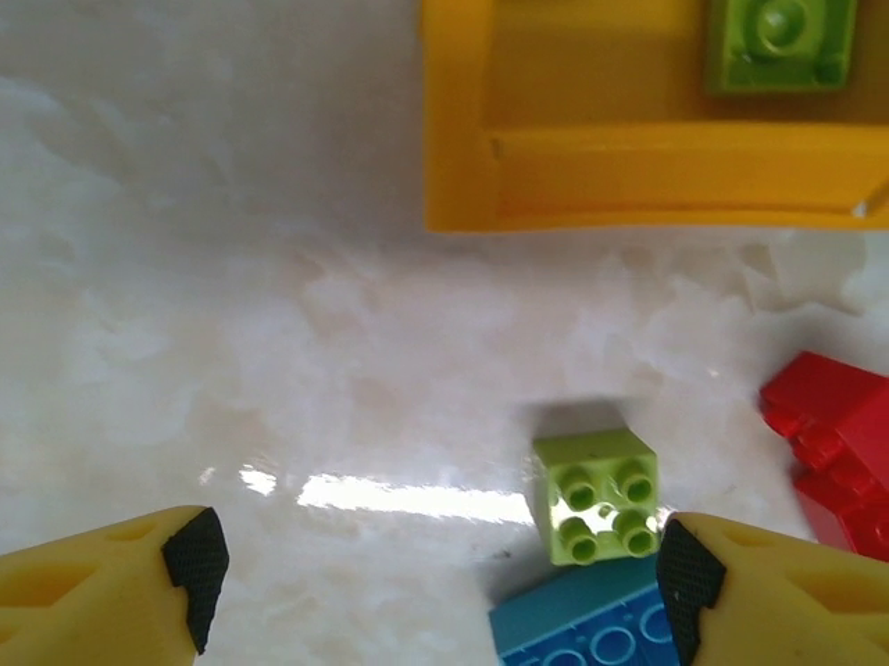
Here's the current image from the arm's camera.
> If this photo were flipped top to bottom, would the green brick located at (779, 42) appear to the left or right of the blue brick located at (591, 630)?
right
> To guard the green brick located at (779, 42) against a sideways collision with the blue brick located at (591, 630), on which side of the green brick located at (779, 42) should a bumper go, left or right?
left
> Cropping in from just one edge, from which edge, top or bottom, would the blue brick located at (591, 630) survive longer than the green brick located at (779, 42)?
top
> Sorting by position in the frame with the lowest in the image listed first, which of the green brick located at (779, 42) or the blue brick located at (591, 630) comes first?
the blue brick
